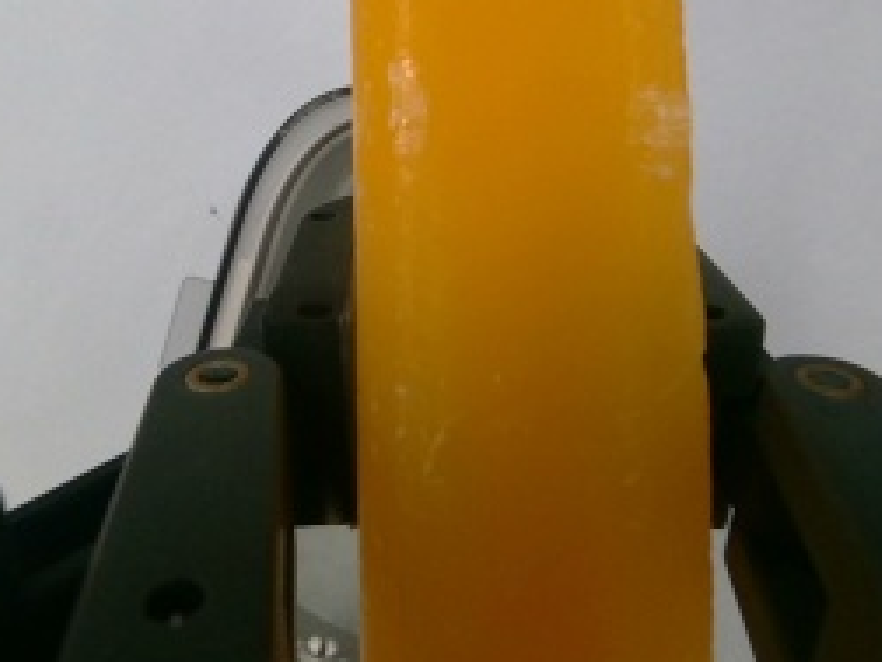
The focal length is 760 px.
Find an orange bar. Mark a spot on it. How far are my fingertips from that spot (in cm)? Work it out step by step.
Where the fingertips would meet: pixel (464, 247), depth ≈ 10.8 cm
Orange bar: pixel (530, 302), depth ≈ 7.4 cm
Forward = object depth - fingertip depth = 7.4 - 10.8 = -3.4 cm
Right of the fingertips ≈ 0.5 cm
Down from the fingertips ≈ 0.7 cm
Distance = √(forward² + right² + down²) = √((-3.4)² + 0.5² + 0.7²) = 3.5 cm
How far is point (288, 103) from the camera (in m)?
0.22
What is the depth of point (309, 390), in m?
0.08
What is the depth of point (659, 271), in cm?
7.6
